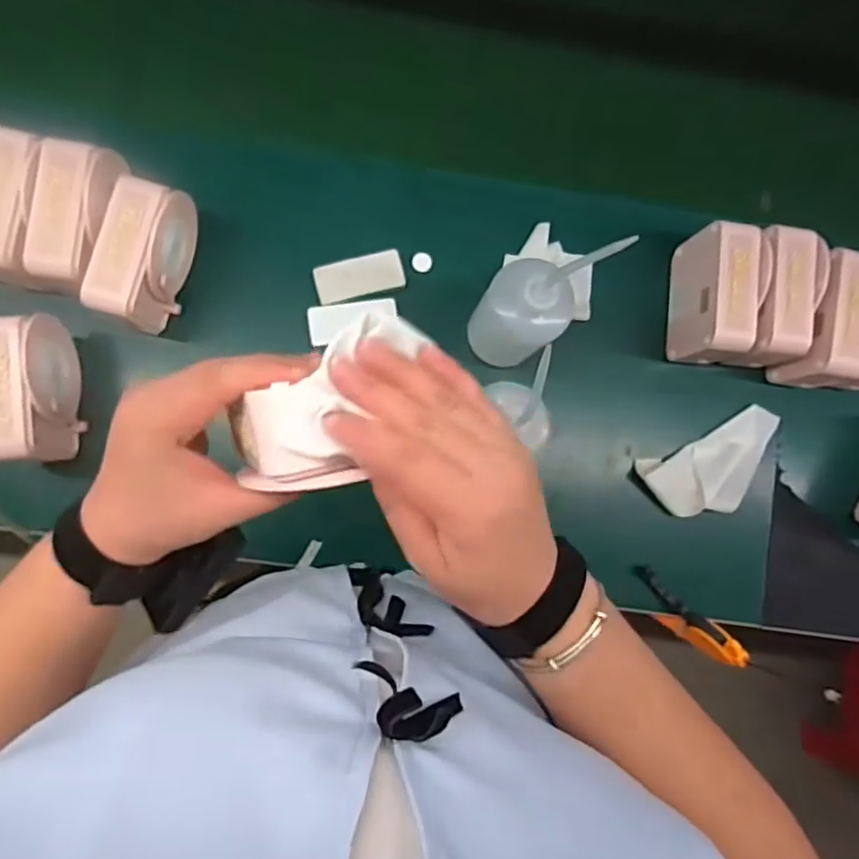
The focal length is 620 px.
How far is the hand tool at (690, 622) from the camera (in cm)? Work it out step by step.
Edges: (631, 570), (747, 667)
Physical span across the view ≈ 16.1 cm
Span in the image = √((747 − 631)² + (667 − 570)²) = 151 px
Distance = focal length × physical span / span in the image = 620 × 16.1 / 151 = 66.1 cm
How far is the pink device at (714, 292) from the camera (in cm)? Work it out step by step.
Edges: (719, 220), (709, 363)
Physical span across the view ≈ 14.8 cm
Span in the image = √((719 − 709)² + (363 − 220)²) = 143 px
Distance = focal length × physical span / span in the image = 620 × 14.8 / 143 = 64.2 cm
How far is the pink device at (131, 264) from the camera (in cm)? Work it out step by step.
Edges: (166, 186), (122, 319)
Physical span across the view ≈ 13.3 cm
Span in the image = √((166 − 122)² + (319 − 186)²) = 140 px
Distance = focal length × physical span / span in the image = 620 × 13.3 / 140 = 58.9 cm
